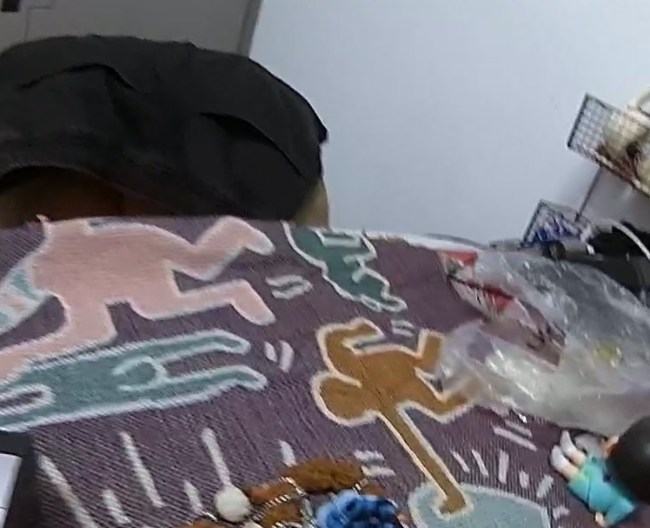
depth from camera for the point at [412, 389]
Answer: Maybe 0.403 m.
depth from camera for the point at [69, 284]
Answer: Maybe 0.383 m.
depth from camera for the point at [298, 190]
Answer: Maybe 0.678 m.
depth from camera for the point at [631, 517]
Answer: Maybe 0.352 m.
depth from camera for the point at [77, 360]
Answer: Maybe 0.321 m.
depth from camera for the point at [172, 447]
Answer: Maybe 0.282 m.
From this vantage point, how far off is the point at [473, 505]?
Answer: Looks like 0.313 m.
